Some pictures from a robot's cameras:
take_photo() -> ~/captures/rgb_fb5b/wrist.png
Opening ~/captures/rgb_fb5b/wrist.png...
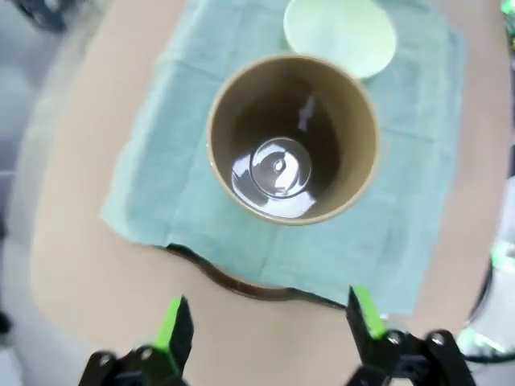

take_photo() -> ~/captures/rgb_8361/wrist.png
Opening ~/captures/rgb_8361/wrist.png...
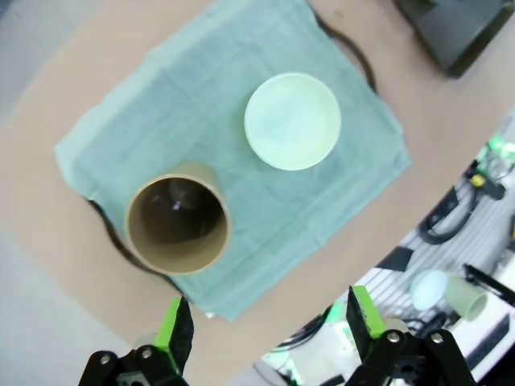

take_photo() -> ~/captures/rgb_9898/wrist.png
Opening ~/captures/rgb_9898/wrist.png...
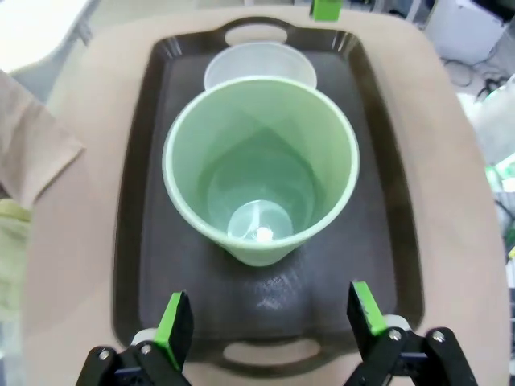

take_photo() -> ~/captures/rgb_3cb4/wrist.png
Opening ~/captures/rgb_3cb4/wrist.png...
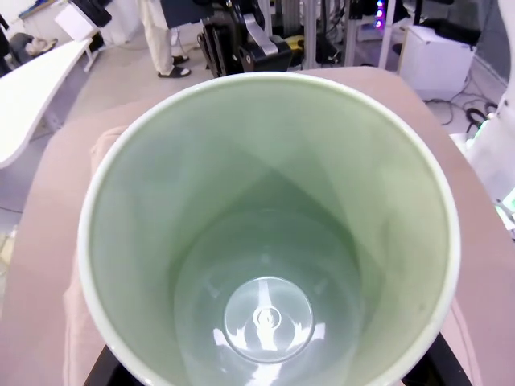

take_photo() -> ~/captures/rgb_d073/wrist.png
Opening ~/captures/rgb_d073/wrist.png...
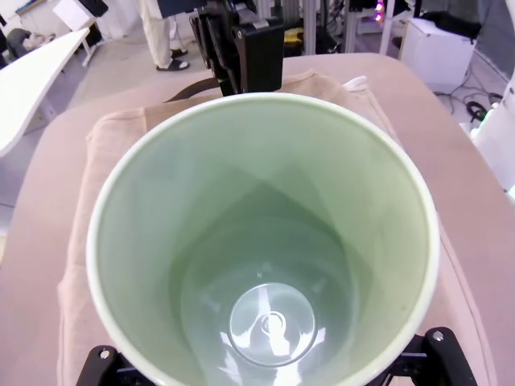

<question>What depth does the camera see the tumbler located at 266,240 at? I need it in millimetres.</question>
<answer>158</answer>
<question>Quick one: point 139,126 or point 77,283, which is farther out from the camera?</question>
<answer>point 139,126</answer>
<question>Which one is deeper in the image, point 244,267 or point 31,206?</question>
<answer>point 31,206</answer>
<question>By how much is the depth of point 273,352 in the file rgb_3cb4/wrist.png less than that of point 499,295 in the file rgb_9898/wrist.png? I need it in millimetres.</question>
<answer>100</answer>
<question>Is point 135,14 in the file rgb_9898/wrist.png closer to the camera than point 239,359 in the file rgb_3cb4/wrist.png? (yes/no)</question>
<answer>no</answer>
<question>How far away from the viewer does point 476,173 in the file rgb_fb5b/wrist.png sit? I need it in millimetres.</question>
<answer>295</answer>
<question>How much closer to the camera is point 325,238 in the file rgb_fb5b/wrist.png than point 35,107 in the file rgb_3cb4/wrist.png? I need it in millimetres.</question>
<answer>236</answer>
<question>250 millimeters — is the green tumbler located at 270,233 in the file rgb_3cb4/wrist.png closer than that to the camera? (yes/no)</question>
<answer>yes</answer>
